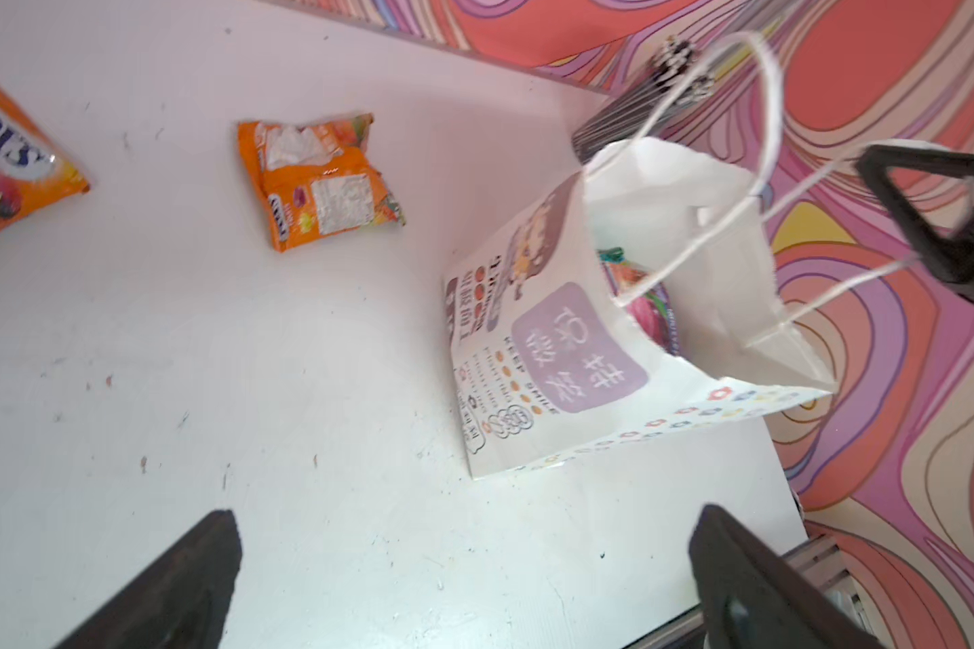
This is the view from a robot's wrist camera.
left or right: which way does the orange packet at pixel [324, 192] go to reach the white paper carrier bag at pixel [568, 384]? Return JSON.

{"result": "right"}

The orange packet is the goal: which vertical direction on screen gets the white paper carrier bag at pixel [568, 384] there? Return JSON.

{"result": "up"}

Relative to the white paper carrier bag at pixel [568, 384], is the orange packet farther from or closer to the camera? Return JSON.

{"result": "farther"}

